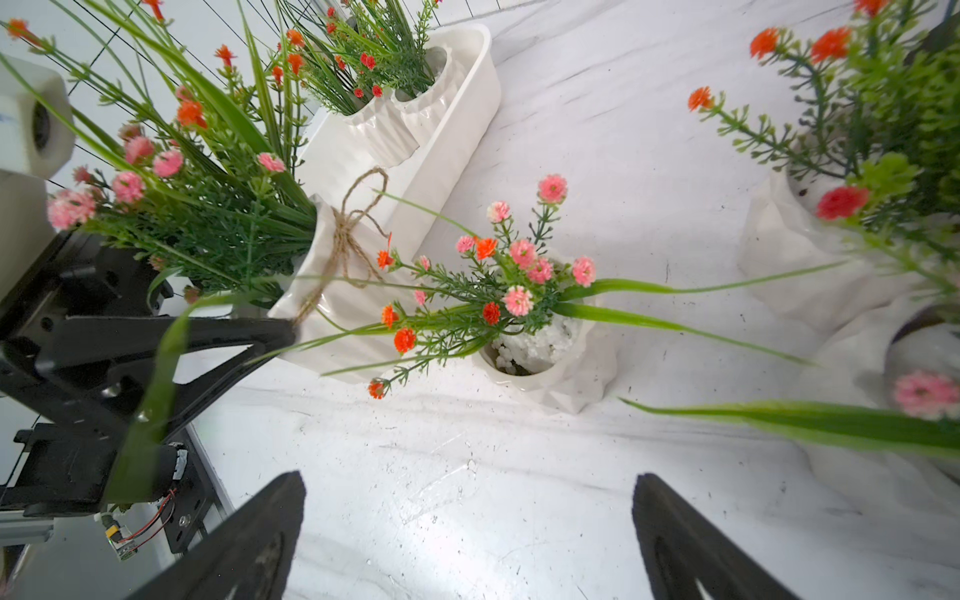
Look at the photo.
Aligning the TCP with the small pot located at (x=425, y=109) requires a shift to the left.
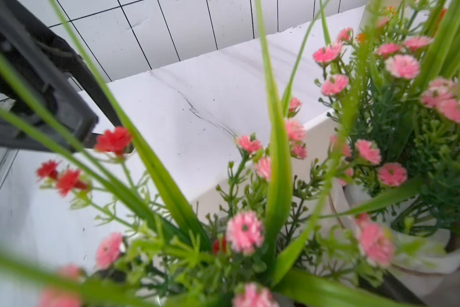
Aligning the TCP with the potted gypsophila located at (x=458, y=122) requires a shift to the right.
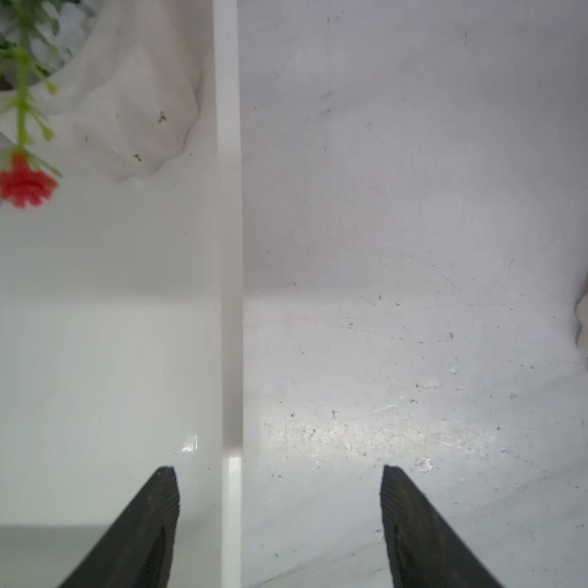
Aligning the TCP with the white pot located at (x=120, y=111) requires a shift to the left.
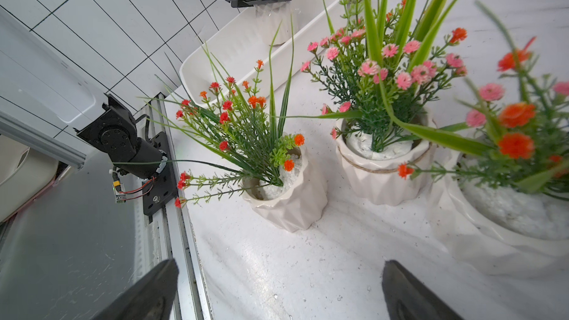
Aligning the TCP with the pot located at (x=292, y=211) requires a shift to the right.
